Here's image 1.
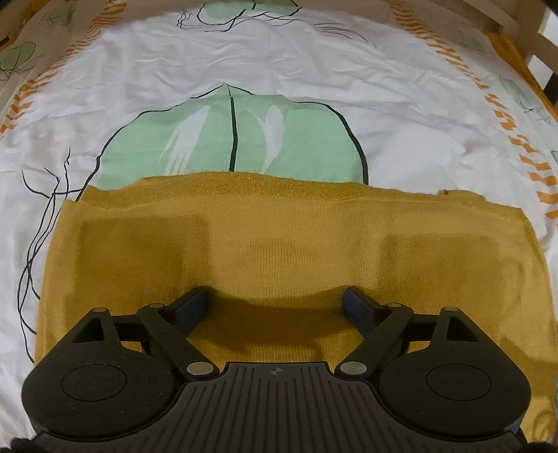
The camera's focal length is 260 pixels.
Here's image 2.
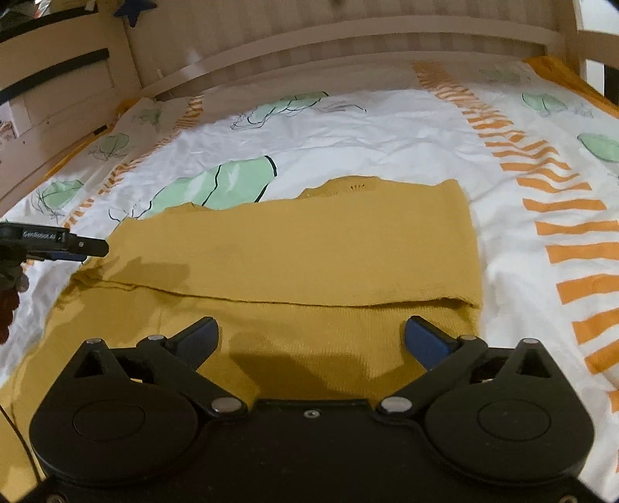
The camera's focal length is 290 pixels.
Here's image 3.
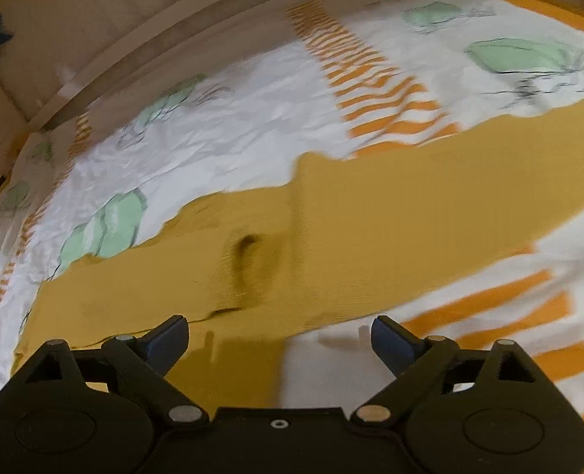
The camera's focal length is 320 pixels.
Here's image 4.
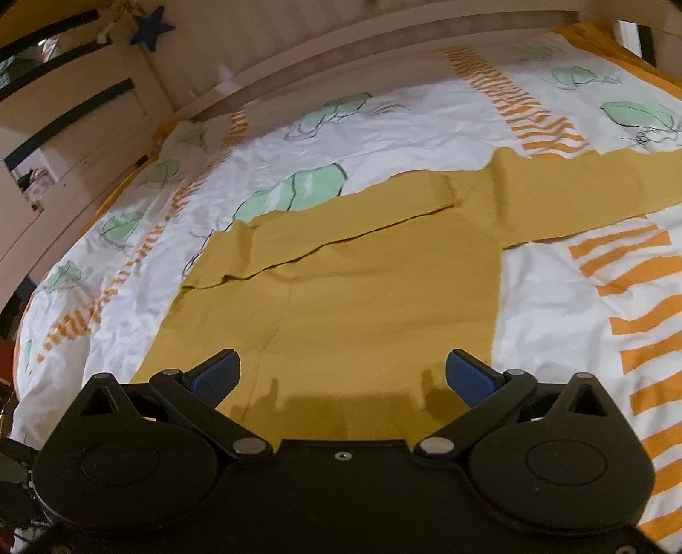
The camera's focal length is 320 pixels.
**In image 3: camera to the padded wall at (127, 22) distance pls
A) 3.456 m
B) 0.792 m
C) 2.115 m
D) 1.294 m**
B

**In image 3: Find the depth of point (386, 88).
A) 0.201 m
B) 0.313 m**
B

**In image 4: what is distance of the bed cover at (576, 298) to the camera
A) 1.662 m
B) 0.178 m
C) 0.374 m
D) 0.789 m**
B

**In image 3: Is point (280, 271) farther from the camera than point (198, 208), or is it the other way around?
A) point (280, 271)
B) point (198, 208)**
B

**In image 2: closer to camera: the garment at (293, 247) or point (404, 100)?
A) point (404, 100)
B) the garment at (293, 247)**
B

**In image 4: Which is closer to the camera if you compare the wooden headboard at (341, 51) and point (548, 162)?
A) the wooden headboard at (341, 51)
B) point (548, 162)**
B

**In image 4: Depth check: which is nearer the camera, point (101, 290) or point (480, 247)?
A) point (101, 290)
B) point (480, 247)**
B

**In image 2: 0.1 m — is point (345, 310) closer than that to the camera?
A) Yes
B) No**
B

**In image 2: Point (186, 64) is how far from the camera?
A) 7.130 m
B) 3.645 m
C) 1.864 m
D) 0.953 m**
D

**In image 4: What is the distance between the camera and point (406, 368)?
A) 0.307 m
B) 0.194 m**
B

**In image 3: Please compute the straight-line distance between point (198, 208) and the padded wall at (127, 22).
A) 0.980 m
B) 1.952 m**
A

